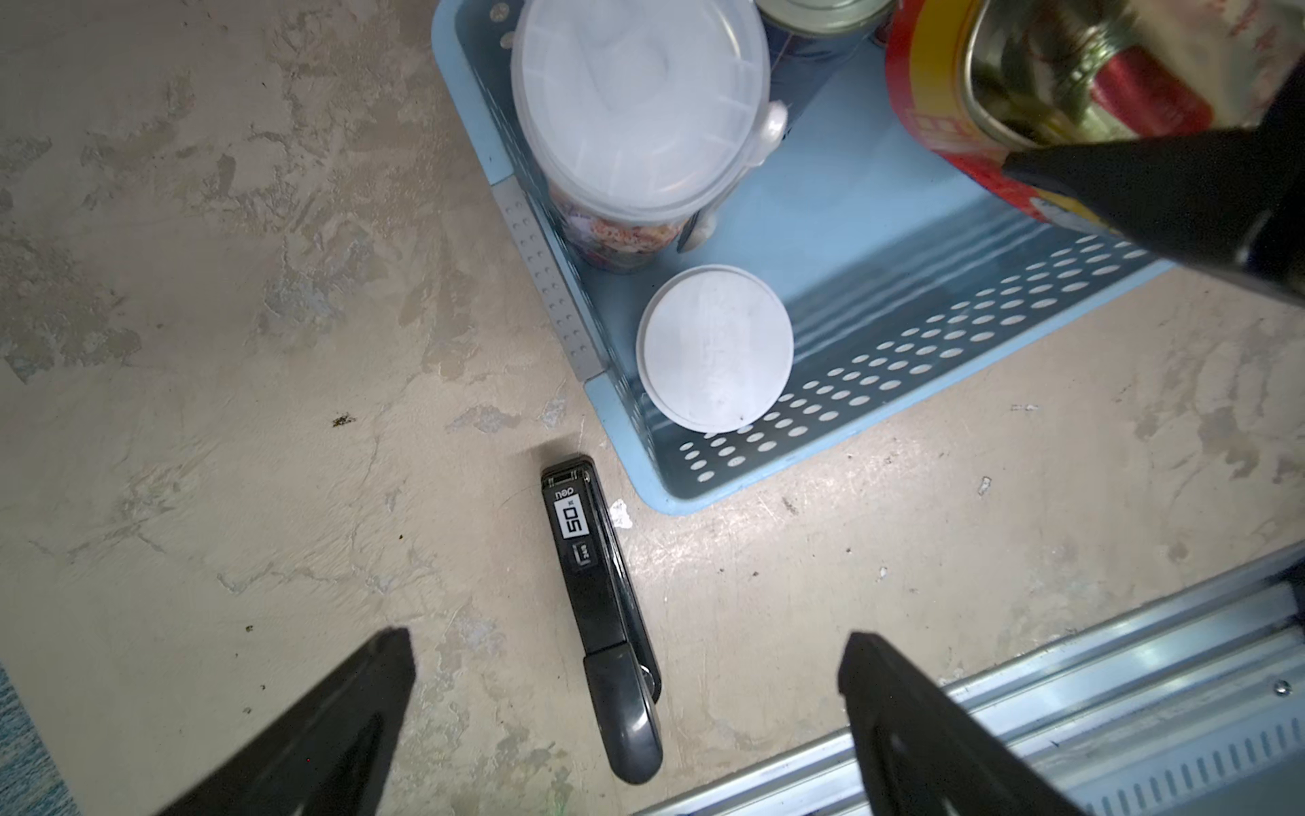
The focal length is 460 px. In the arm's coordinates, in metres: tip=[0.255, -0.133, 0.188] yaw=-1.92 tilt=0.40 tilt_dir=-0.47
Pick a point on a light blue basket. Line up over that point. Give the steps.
Light blue basket: at (917, 279)
Spot straight below the gripper: (619, 467)
Offset right in the image ≈ 0.173 m
Offset up in the image ≈ 0.101 m
Image right, in the arm's axes = (cos(yaw), sin(yaw)) = (cos(-1.92), sin(-1.92)) = (-0.342, -0.940)
Image up, in the arm's axes = (-sin(yaw), cos(yaw)) = (0.940, -0.342)
Move = offset right * image right + offset up * image up = 0.173 * (-0.342, -0.940) + 0.101 * (0.940, -0.342) = (0.036, -0.197) m
New position = tip + move = (0.255, -0.133) + (0.036, -0.197) = (0.291, -0.330) m
Distance to move = sqrt(0.036^2 + (-0.197)^2) = 0.200 m
Lined up before the move (within 0.02 m)? 0.200 >= 0.02, so no
